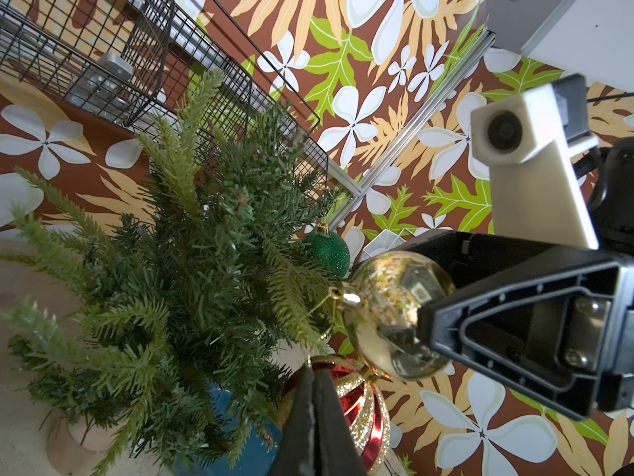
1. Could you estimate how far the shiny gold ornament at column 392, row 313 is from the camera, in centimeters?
12.6 cm.
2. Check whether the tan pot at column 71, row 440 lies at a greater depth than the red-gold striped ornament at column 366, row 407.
Yep.
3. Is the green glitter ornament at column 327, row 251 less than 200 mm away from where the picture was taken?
Nope.
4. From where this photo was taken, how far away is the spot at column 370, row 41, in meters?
0.560 m.
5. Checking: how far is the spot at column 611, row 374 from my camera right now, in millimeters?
116 mm.
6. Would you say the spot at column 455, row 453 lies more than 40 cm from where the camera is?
Yep.
